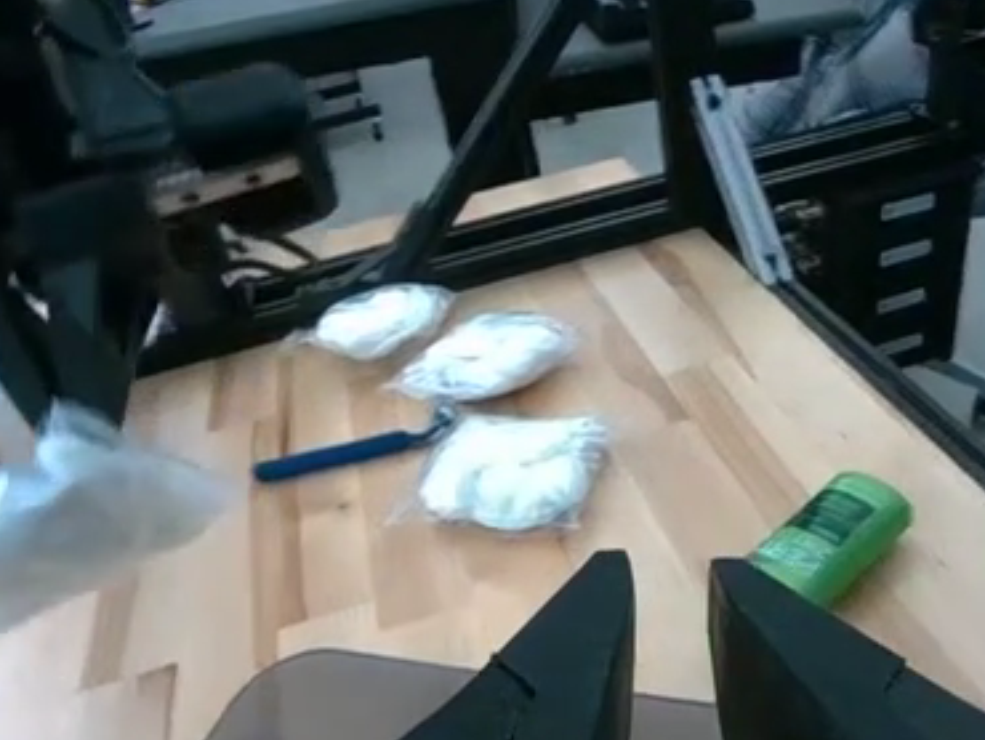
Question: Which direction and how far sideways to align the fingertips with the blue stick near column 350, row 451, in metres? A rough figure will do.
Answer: left 0.14

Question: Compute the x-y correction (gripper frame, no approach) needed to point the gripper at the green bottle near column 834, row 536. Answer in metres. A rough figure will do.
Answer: right 0.09, then down 0.10

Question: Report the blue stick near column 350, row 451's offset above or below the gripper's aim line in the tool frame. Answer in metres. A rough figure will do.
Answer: down 0.11

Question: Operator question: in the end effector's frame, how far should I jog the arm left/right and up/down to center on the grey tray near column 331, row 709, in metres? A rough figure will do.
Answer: left 0.09, then down 0.11

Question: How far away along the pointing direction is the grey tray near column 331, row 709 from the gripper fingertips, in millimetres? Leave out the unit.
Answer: 121

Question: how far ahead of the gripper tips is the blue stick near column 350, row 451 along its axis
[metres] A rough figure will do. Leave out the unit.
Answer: 0.34

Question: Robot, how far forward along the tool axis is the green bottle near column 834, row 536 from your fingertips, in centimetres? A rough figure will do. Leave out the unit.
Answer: 21

